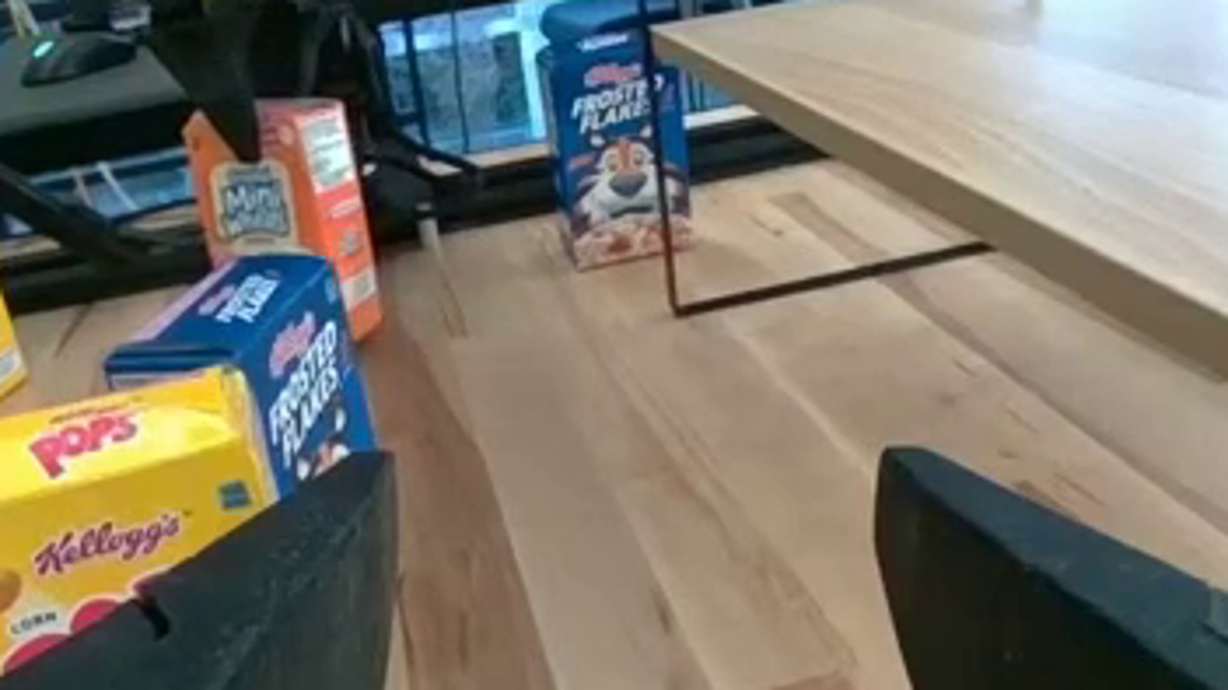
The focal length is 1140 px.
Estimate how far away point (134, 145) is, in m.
1.065
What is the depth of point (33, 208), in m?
0.708
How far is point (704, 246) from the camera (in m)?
0.671
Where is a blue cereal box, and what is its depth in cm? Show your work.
Position in the image: (603, 110)
Opposite edges: (603, 35), (633, 257)
Size in pixels = √((633 − 603)² + (257 − 35)²) = 224 px
Actual size ≈ 12.9 cm
Distance from the camera = focal length × actual size ÷ size in pixels = 1140 × 12.9 ÷ 224 = 65.7 cm
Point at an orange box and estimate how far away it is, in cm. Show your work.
Position in the image: (285, 204)
Opposite edges: (208, 240), (362, 209)
Size in pixels = √((362 − 208)² + (240 − 209)²) = 157 px
Actual size ≈ 8.1 cm
Distance from the camera = focal length × actual size ÷ size in pixels = 1140 × 8.1 ÷ 157 = 58.8 cm
